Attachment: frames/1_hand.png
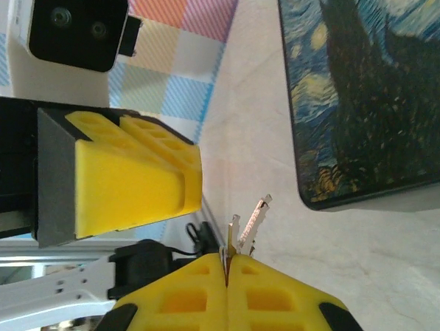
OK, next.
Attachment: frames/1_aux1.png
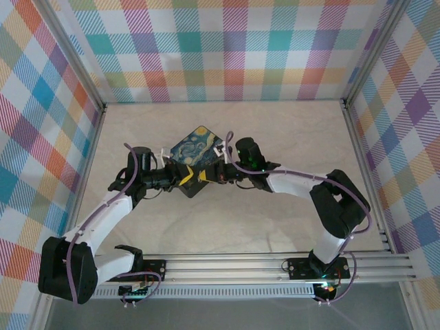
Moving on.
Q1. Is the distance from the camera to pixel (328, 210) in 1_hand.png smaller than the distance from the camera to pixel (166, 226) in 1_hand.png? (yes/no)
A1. yes

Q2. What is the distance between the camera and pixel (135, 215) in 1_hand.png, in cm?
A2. 10.4 centimeters

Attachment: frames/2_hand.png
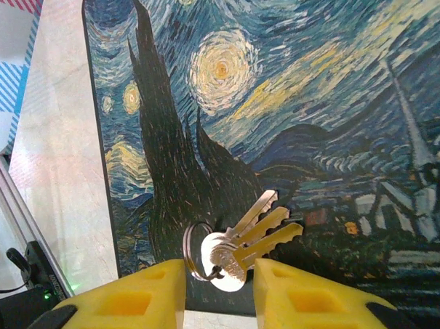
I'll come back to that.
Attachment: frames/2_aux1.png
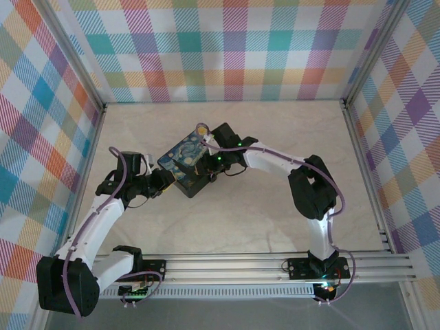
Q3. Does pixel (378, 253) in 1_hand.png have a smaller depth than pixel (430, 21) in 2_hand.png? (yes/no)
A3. no

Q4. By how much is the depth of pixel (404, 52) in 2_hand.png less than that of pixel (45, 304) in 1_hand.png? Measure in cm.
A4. 27.1 centimeters

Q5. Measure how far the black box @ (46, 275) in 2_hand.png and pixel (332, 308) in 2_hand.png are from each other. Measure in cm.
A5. 42.3 centimeters

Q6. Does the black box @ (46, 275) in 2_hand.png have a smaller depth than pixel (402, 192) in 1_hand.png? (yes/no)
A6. no

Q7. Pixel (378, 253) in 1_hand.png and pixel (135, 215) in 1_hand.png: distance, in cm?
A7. 19.0 centimeters

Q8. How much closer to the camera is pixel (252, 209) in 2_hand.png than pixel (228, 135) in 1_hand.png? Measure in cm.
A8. 37.6 centimeters

